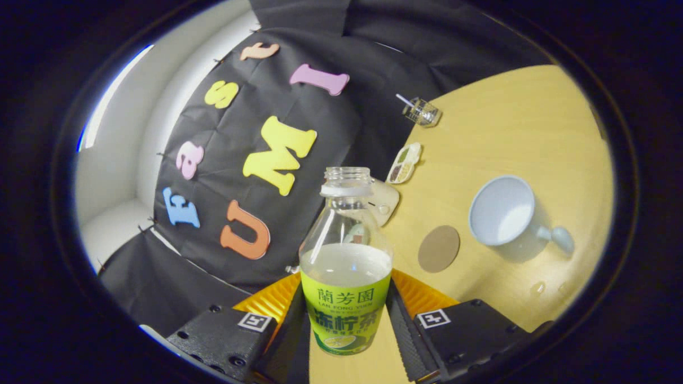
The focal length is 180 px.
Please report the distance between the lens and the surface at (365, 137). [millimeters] ~761 mm
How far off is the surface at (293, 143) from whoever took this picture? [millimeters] ~785 mm
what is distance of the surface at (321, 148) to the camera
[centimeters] ~77.8 cm
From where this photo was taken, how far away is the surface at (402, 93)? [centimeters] ~71.2 cm
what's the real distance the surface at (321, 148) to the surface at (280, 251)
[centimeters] ~61.9 cm
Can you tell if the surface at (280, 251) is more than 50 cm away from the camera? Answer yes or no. yes
